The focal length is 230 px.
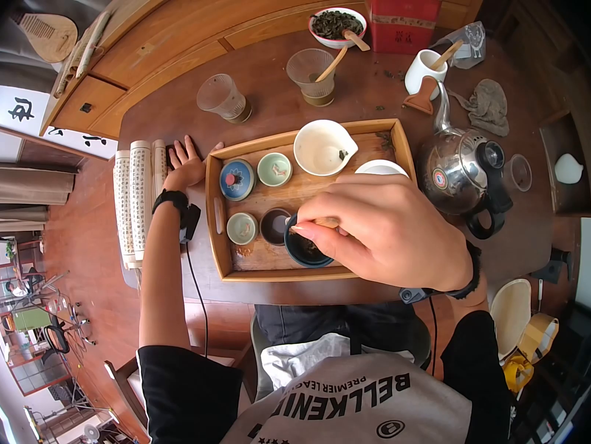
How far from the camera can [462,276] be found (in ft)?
0.48

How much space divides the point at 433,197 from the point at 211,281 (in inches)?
18.30

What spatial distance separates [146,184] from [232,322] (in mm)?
963

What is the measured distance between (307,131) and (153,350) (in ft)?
1.16

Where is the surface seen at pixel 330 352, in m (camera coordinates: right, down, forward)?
(0.077, 0.272, 0.417)

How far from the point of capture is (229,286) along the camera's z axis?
44.6 cm

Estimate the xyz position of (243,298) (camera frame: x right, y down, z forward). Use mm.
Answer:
(-107, 157, 442)

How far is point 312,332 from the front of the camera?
0.48 metres

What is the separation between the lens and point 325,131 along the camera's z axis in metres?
0.31

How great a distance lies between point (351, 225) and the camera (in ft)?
0.43

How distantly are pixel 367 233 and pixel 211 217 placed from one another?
336mm

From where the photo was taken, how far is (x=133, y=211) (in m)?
0.40

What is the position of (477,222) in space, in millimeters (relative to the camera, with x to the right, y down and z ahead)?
(307, -2, 292)

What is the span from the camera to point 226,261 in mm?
417

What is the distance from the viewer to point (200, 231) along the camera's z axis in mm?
465

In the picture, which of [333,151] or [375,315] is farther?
[375,315]

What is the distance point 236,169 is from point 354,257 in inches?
11.53

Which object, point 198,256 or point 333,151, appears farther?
point 198,256

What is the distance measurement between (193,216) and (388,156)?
36.4cm

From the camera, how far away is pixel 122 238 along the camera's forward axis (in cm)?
41.2
